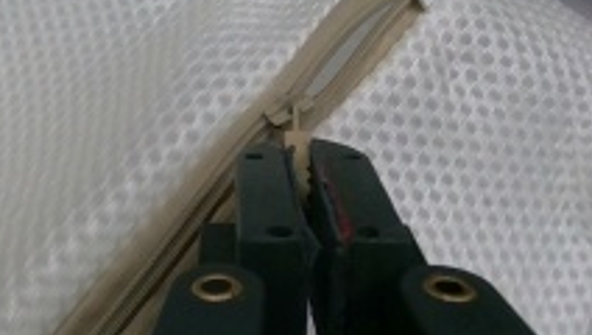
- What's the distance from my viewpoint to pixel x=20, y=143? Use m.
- The depth is 0.155 m.
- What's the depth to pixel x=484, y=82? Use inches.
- Maybe 5.1 in.
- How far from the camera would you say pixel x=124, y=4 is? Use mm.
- Its depth is about 168 mm.
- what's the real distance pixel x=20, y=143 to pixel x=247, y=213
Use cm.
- Roughly 9.9 cm in a straight line.
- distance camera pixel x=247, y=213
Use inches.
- Around 3.2 in.
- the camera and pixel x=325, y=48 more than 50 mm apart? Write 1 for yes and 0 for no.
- 1
